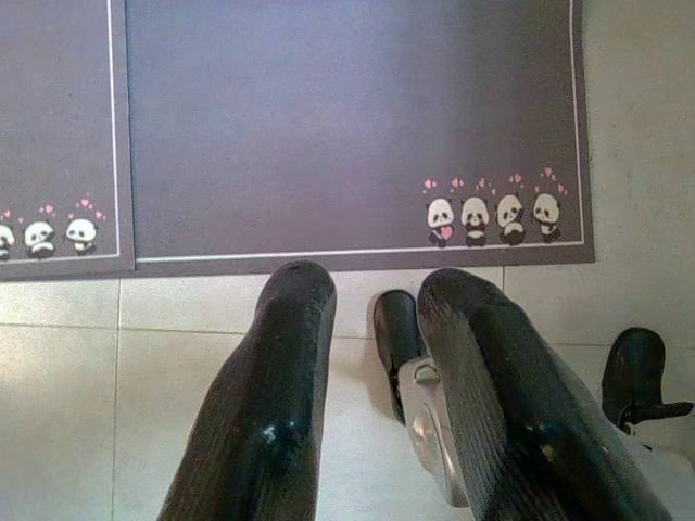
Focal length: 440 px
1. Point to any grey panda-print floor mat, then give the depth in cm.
x=327, y=121, 64.5cm
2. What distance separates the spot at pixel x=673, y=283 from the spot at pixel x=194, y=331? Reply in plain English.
The distance is about 70.2cm.
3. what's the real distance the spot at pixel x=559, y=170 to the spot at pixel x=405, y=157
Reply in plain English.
It's about 22.2cm.
